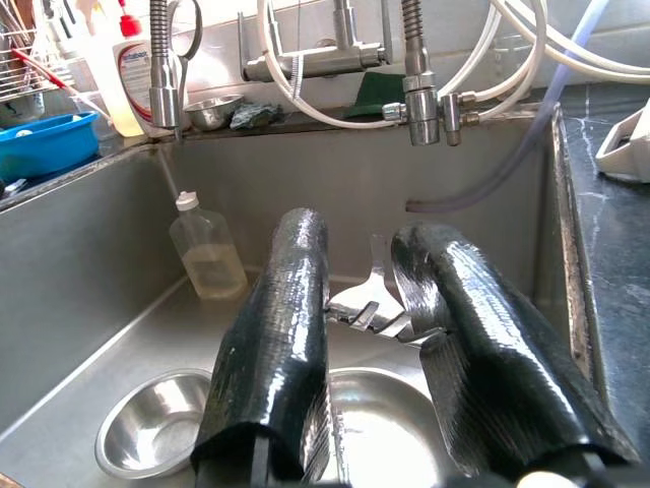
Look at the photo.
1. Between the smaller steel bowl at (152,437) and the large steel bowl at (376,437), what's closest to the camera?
The large steel bowl.
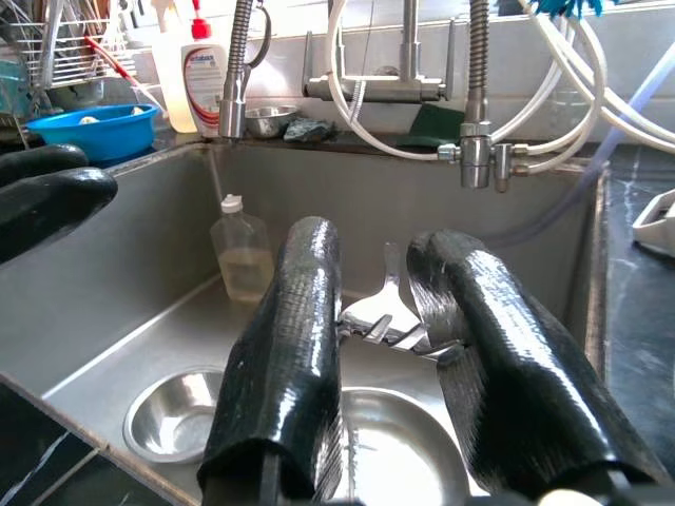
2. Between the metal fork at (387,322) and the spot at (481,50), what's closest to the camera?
The metal fork at (387,322).
